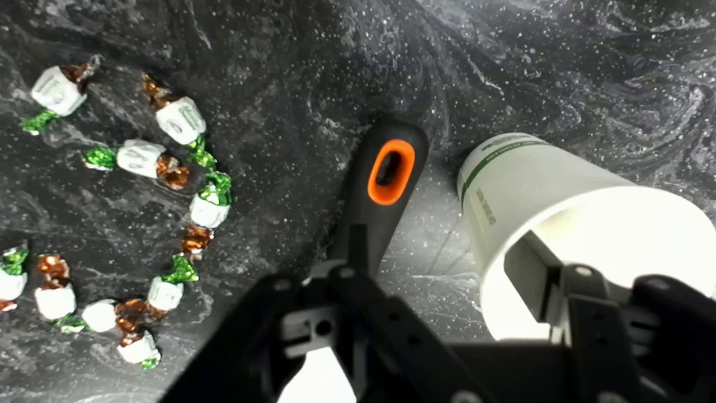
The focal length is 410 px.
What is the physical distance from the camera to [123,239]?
268 mm

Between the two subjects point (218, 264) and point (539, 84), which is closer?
point (539, 84)

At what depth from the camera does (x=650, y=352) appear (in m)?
0.12

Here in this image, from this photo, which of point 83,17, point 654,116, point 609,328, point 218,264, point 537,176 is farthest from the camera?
point 218,264

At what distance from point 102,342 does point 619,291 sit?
339mm

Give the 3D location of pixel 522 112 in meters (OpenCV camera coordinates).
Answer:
(0.092, -0.051, 0.233)

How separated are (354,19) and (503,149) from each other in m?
0.10

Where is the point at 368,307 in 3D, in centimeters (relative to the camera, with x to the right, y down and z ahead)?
(0.2, 2.5, 9.9)

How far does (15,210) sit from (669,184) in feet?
1.34

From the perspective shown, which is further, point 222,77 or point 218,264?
point 218,264

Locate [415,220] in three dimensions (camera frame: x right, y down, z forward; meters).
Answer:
(0.035, 0.012, 0.264)

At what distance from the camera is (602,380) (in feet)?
0.24

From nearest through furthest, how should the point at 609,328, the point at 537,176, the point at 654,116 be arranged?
1. the point at 609,328
2. the point at 537,176
3. the point at 654,116

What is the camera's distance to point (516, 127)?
0.24 meters

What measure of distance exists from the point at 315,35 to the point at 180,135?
90mm

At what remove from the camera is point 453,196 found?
0.842 ft

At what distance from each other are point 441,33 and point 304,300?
0.16m

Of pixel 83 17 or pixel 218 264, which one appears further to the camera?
pixel 218 264

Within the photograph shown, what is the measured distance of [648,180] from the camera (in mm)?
255

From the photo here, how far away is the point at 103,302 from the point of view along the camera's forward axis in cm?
28.0

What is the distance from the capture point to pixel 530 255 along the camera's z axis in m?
0.14

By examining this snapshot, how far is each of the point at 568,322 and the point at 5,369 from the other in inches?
16.08

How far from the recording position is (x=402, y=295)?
29.1cm
